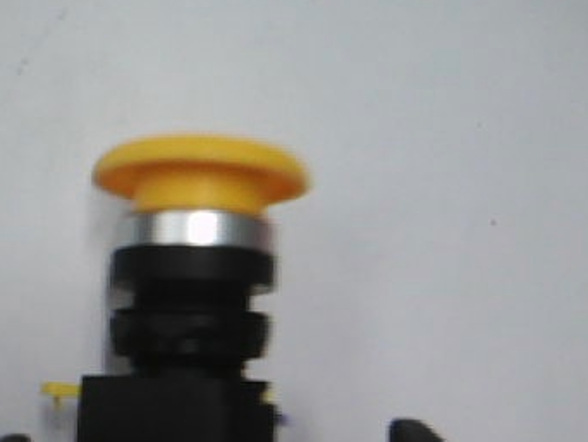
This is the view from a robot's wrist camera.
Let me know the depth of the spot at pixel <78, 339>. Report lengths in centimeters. That's 16 cm.
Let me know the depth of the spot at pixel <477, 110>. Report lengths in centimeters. That's 19 cm.
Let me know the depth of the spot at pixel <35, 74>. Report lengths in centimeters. That's 16 cm.
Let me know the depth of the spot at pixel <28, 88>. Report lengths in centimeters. That's 16 cm.
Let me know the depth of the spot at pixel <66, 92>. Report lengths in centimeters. That's 16 cm.
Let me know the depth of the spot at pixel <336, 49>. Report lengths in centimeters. That's 18 cm.
